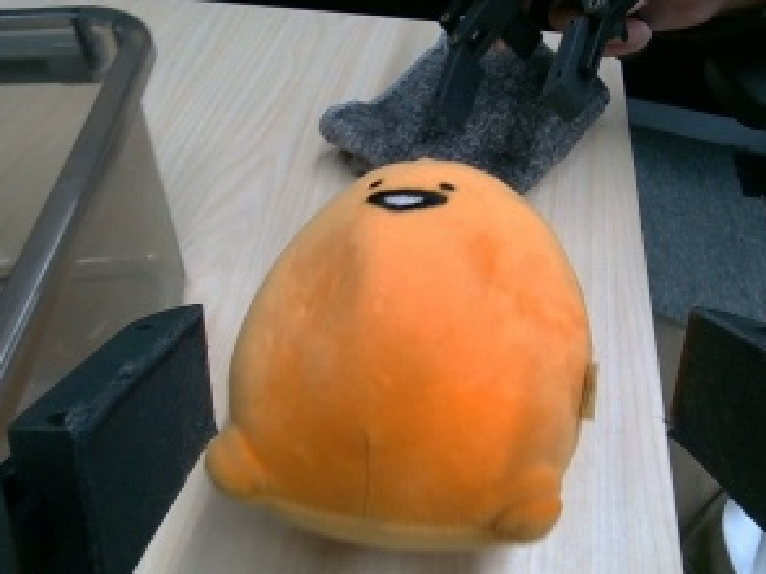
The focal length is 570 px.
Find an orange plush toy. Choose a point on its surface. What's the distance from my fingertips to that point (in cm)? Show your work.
Where the fingertips would meet: at (440, 333), depth ≈ 11.4 cm
Orange plush toy: at (414, 380), depth ≈ 15.7 cm
Ahead = object depth − fingertip depth = 15.7 − 11.4 = 4.3 cm
Right of the fingertips ≈ -0.4 cm
Down from the fingertips ≈ 1.6 cm
Total distance = √(ahead² + right² + down²) = √(4.3² + (-0.4)² + 1.6²) = 4.6 cm
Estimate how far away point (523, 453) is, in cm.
16.0
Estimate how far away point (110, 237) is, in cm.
20.6
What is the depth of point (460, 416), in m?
0.157
